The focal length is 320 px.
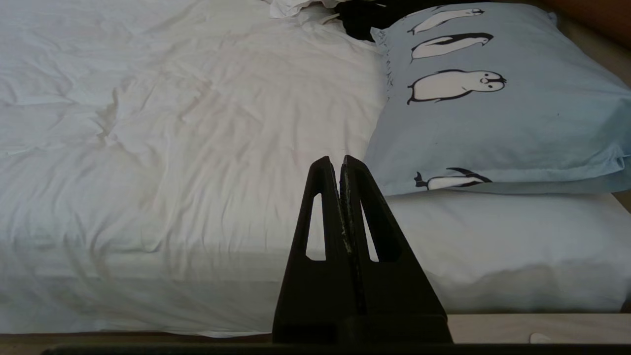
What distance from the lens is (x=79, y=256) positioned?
1.441 feet

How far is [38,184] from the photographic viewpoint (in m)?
0.467

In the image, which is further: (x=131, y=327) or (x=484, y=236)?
(x=131, y=327)

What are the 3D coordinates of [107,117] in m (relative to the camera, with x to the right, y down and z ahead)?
(-0.393, -0.116, 0.593)

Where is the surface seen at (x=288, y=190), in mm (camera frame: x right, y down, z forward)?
(-40, 17, 462)

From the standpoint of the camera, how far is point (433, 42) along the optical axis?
0.521 m

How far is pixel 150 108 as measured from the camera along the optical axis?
24.17 inches

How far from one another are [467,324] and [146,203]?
1.529ft

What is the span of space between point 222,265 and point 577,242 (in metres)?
0.479

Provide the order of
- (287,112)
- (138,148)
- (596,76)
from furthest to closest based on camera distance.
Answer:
(287,112), (138,148), (596,76)

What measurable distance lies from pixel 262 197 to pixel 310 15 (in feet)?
2.558

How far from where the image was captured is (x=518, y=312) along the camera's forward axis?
455 millimetres

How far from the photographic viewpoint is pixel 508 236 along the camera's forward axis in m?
0.425

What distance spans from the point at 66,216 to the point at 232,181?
0.228m

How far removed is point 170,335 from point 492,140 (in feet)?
1.965

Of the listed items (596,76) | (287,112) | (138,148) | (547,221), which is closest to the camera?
(596,76)

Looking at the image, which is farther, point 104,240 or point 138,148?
point 138,148

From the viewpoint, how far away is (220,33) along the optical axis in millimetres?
913

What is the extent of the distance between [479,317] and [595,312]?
7.73 inches

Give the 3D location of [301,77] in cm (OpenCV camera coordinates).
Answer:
(-3.2, -23.0, 71.6)

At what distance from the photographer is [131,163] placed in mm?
497

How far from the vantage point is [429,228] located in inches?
17.01

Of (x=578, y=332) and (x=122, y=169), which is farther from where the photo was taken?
(x=122, y=169)
